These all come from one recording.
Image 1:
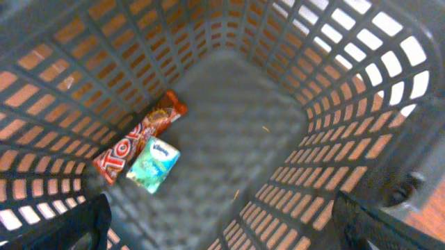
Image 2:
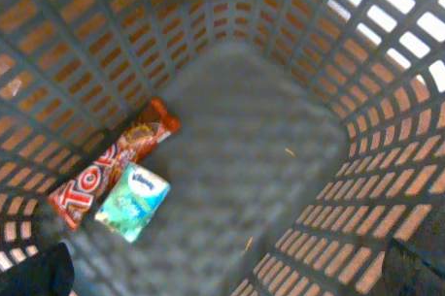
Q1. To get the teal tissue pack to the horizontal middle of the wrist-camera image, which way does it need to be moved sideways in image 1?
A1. right

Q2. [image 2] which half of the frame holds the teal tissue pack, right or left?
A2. left

